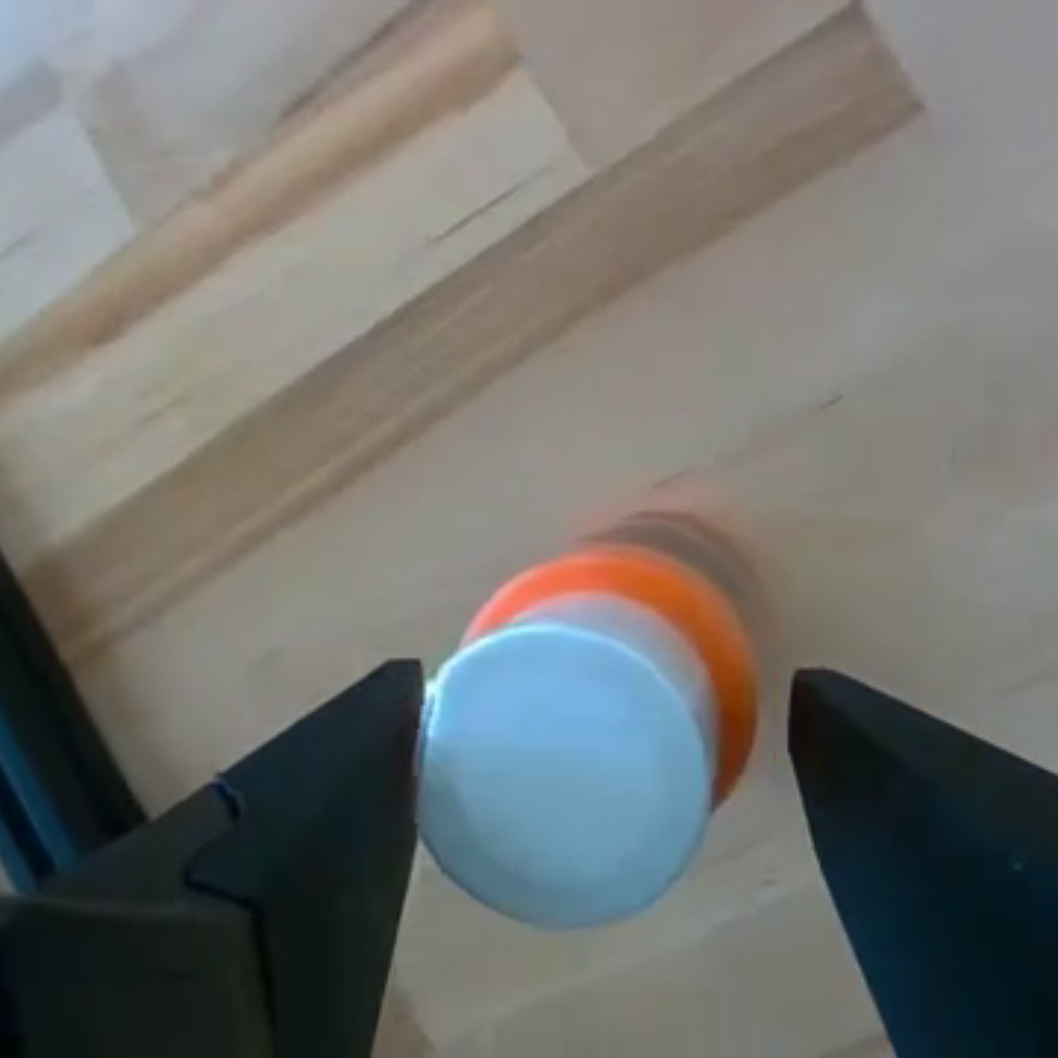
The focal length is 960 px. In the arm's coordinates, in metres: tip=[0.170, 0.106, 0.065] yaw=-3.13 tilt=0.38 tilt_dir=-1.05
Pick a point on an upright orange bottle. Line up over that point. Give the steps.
Upright orange bottle: at (598, 742)
Going straight down, the gripper lands at: (610, 704)
Error right in the picture ≈ 0.002 m
Error up in the picture ≈ 0.002 m
Picture right, in the arm's axes = (cos(yaw), sin(yaw)) = (cos(-3.13), sin(-3.13)) = (-1.000, -0.012)
Picture up, in the arm's axes = (-sin(yaw), cos(yaw)) = (0.012, -1.000)
Move = error right × picture right + error up × picture up = 0.002 × (-1.000, -0.012) + 0.002 × (0.012, -1.000) = (-0.002, -0.002) m
Goal = tip + move = (0.170, 0.106) + (-0.002, -0.002) = (0.168, 0.104) m
Length of the move = √((-0.002)² + (-0.002)²) = 0.003 m
Lined up to begin with (within 0.02 m)? 0.003 < 0.02, so yes
